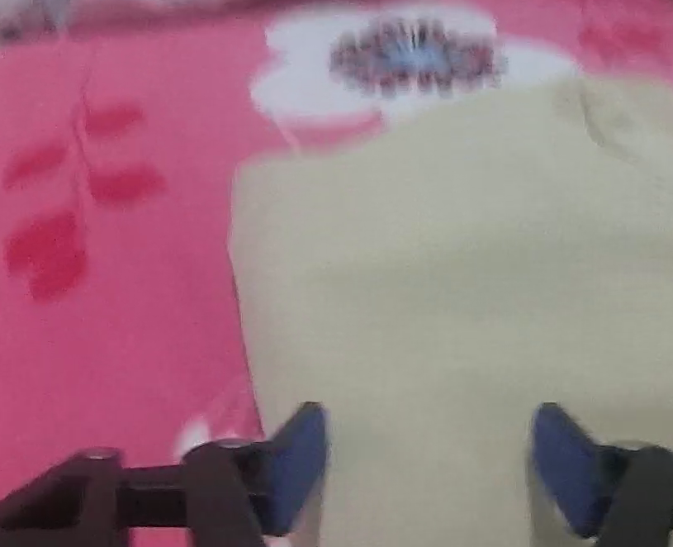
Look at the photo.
Find which of the cream garment at pixel (507, 269) and the spot at (153, 30) lies farther from the camera.
spot at (153, 30)
Can you tell me which is farther away, the spot at (430, 321) or the spot at (628, 67)?
spot at (628, 67)
Please report the distance between the lens and the spot at (491, 270). Report lengths in centimeters. Leave out the unit.
19.7
Is it the spot at (112, 275) or the spot at (13, 154) that's farther from the camera?
spot at (13, 154)
How far would I have to move to get from the cream garment at pixel (507, 269) to the spot at (491, 270) in a straight line (centimeters)? Leave out the unit.
0.5
Range to the spot at (90, 355) (centimeters)? Leave out the unit.
24.6
